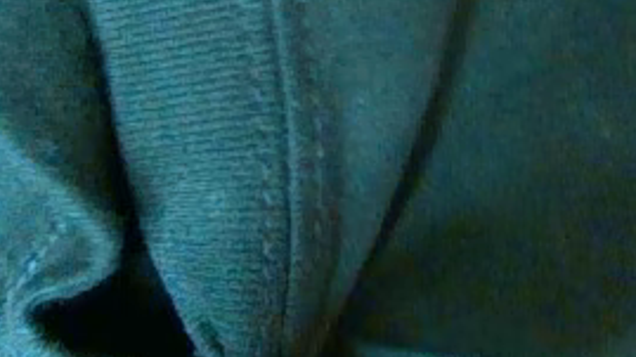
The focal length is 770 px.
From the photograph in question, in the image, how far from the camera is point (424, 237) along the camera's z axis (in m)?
0.131

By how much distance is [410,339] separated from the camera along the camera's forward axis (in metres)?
0.132

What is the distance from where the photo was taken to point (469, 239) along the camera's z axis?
0.434ft

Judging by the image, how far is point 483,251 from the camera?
133 millimetres

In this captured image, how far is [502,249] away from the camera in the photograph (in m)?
0.133

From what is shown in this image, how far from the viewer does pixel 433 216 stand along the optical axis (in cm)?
13.1

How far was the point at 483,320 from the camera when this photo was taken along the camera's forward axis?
13.4 cm
